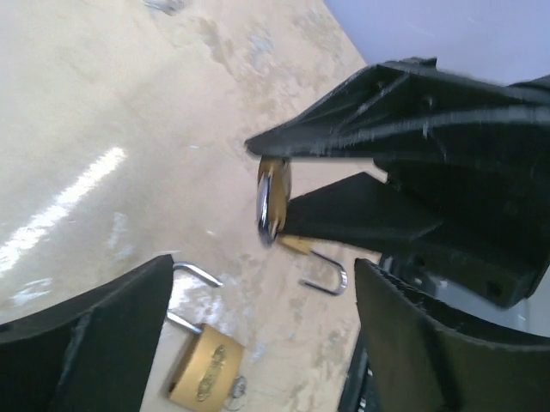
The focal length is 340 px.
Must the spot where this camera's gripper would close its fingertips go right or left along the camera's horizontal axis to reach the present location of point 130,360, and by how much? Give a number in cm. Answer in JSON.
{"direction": "left", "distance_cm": 3.9}

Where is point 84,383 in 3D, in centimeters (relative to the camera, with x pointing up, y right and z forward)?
(-4.2, -4.7, 8.0)

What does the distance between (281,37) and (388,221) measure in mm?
428

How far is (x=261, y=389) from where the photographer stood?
1.127ft

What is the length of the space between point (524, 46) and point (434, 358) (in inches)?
28.15

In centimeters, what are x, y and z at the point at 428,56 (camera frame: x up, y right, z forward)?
(29.6, 28.7, 64.4)

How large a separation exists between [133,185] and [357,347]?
0.35 m

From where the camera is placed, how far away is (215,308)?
0.33 meters

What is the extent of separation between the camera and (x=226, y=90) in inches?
15.82

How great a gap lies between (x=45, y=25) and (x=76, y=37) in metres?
0.02

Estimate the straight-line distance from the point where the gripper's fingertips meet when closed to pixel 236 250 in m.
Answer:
0.22

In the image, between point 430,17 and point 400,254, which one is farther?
point 430,17

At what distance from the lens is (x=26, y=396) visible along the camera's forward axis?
6.2 cm

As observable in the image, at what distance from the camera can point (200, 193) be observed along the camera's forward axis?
0.35 metres

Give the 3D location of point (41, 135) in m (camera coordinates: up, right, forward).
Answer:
(0.059, -0.192, 0.267)

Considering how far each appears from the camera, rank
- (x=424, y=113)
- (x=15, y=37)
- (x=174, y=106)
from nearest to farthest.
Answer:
(x=424, y=113) < (x=15, y=37) < (x=174, y=106)

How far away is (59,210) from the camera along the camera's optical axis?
0.26 meters

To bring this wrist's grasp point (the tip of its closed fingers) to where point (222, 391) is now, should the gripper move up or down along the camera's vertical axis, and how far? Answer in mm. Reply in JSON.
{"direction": "down", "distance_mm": 140}

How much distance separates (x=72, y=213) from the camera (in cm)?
26.9

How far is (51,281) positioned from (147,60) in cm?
23.0

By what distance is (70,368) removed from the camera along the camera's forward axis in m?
0.07

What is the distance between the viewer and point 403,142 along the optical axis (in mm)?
126

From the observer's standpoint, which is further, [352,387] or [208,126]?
[352,387]

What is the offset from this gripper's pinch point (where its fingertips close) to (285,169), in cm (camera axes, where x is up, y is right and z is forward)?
(4.3, 1.1, 0.7)

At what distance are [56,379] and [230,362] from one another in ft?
0.86

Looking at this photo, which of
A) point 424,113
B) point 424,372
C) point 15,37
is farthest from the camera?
point 15,37

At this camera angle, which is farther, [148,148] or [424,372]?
[148,148]
